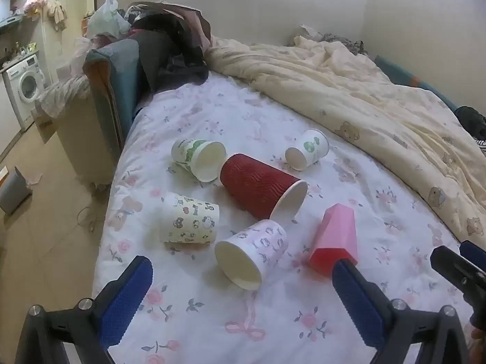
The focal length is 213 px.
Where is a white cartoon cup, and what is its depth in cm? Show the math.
Pixel: (188, 221)
Edges: (160, 217), (218, 221)
Span in pixels = √((218 − 160)² + (221 − 217)²) = 58 px
True span ≈ 7.1 cm
Distance from the camera = focal length × true span / span in pixels = 213 × 7.1 / 58 = 26.1 cm
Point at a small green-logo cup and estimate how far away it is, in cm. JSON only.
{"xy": [307, 149], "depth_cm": 38.9}
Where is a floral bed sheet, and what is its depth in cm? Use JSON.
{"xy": [240, 322], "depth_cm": 22.0}
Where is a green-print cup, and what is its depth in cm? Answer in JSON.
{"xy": [199, 157], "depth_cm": 32.9}
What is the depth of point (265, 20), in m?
1.113
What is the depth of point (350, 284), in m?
0.082
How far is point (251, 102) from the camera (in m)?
0.600
